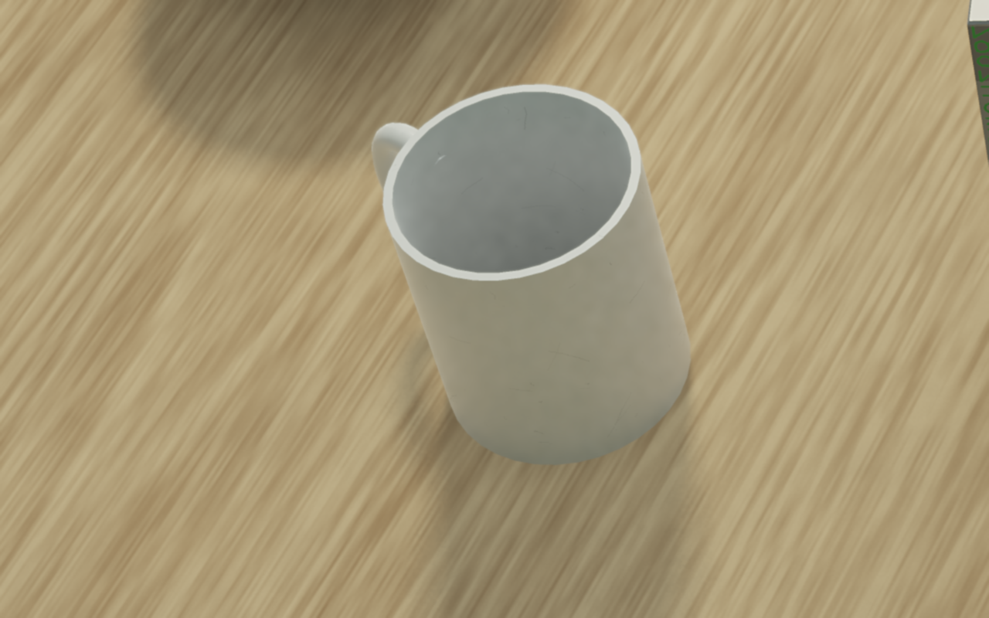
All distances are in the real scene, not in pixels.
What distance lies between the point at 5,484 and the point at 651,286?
24.3 centimetres

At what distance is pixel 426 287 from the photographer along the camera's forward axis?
1.094 meters

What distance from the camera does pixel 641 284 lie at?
110.4 cm

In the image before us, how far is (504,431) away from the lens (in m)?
1.136

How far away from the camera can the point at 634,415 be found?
1134 mm

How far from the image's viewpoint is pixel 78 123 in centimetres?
129.8

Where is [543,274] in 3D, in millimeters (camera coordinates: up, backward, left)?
(11, -1072, -15)

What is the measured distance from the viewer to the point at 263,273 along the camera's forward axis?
1227 mm

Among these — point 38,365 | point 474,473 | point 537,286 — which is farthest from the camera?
point 38,365

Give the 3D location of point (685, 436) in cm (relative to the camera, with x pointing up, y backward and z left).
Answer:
(-4.2, -113.8, -6.3)

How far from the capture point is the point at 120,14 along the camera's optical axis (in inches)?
52.51

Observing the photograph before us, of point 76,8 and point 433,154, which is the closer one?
point 433,154

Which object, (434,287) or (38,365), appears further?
(38,365)

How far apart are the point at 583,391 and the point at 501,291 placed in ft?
0.187

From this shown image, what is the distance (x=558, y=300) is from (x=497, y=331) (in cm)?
2.4

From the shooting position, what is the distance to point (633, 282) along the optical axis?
109.8 cm

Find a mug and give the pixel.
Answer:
(559, 321)

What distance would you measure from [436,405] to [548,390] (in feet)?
0.226
